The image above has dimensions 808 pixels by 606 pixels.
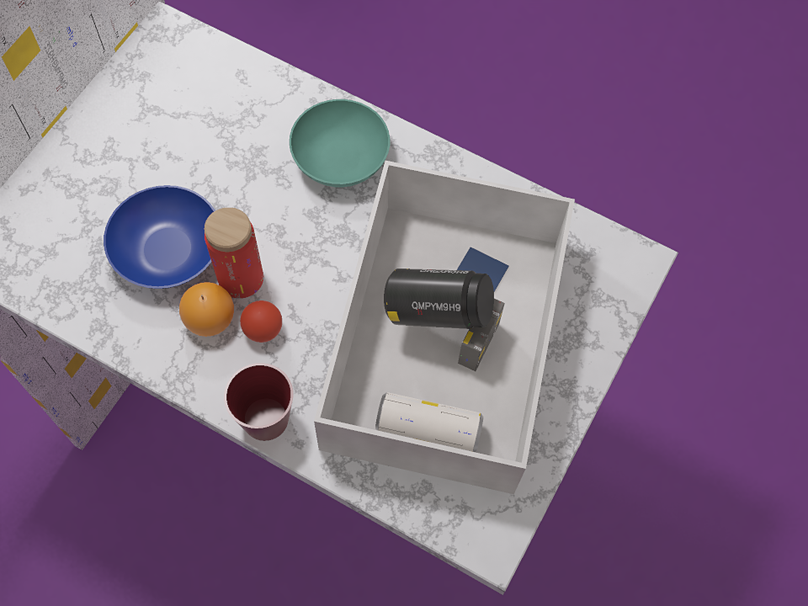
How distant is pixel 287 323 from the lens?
1464 millimetres

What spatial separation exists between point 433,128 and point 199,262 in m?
1.25

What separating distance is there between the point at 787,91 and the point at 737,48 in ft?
0.56

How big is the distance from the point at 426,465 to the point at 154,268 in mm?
479

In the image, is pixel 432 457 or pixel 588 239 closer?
pixel 432 457

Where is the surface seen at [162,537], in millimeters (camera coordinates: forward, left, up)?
(2184, 498, -483)

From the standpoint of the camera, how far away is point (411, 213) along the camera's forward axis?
1538mm

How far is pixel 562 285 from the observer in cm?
149.8

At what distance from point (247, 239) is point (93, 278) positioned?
274 millimetres

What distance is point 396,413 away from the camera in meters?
1.35

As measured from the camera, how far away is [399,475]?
1.38 meters

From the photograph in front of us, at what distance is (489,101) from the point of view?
2.66 metres

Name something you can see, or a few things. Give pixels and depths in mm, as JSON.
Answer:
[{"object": "bowl", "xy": [159, 236], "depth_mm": 1511}]

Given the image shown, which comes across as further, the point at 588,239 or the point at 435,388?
the point at 588,239

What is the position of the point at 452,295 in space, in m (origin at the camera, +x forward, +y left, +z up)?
(1.336, -0.061, 0.010)

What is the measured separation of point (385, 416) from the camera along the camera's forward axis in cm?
135.5

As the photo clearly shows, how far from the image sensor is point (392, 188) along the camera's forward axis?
1487 millimetres

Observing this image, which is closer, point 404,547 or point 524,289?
point 524,289
